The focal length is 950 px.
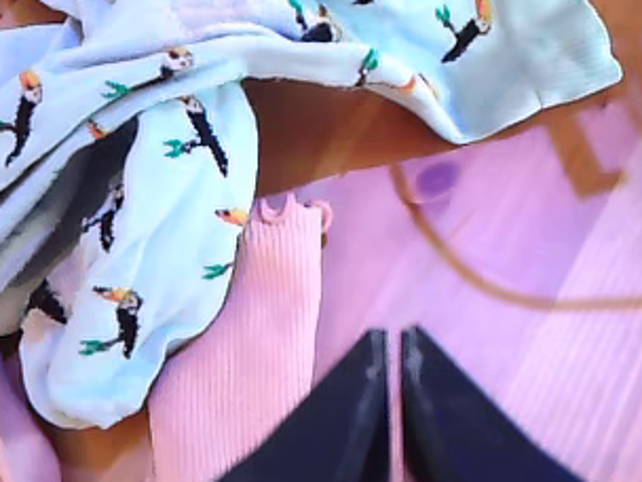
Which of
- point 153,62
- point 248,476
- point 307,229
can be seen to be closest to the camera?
point 248,476

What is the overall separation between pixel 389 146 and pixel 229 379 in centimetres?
10.1

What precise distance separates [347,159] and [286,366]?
0.267 ft

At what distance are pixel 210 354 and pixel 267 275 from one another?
0.029 meters

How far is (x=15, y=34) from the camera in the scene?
32.1 centimetres

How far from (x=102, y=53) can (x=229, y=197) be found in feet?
0.200

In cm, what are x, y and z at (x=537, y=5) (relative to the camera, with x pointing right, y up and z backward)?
(7.8, 8.5, -33.6)

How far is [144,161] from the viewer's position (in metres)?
0.266

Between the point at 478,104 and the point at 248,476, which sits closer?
the point at 248,476

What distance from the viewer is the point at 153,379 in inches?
11.33

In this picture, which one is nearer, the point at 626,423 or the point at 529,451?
the point at 529,451

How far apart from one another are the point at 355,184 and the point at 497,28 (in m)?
0.076

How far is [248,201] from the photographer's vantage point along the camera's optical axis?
0.283 m

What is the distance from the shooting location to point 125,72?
0.274 metres

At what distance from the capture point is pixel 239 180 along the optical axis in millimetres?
280

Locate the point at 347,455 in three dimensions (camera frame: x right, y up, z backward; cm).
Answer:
(0.3, -2.1, -9.7)

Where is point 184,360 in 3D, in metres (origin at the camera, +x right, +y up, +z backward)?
(-0.041, -0.035, -0.292)

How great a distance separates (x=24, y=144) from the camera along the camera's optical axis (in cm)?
27.1

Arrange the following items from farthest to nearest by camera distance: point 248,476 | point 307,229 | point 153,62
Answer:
point 307,229 > point 153,62 > point 248,476

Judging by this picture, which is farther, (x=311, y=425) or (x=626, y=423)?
(x=626, y=423)

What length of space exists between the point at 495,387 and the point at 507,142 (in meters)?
0.087

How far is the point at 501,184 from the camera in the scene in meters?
0.330

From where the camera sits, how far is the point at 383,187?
33.2 cm
